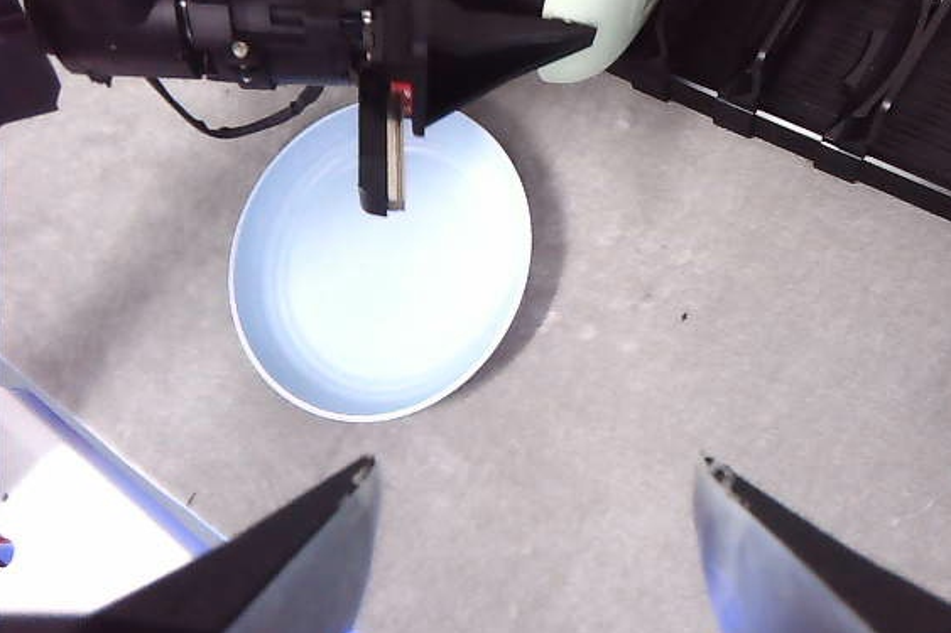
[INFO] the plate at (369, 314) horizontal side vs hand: left
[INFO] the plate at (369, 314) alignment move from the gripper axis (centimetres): 11.1 to the left / 9.1 down
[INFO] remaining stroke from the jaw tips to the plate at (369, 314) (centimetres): 33.0
